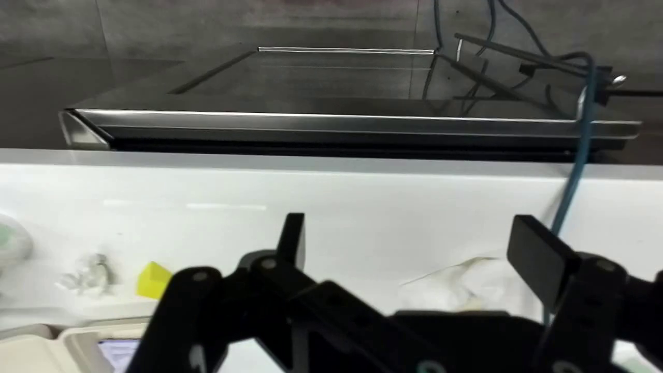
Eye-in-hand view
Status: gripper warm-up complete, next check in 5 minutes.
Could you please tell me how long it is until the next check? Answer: 5 minutes
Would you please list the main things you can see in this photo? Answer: I can see a white surface, black gripper fingers, cables, a dark metal-edged structure, a small yellow object, crumpled clear or whitish items and part of a beige container.
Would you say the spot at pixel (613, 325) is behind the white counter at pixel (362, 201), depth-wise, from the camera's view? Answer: no
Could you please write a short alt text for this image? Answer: A black robotic gripper above a glossy white surface with a few small items, next to a dark metal-edged structure and cables.
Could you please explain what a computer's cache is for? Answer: A cache keeps frequently used data close at hand so that it can be accessed more quickly.
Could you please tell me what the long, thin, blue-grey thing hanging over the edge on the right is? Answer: It looks like a cable.
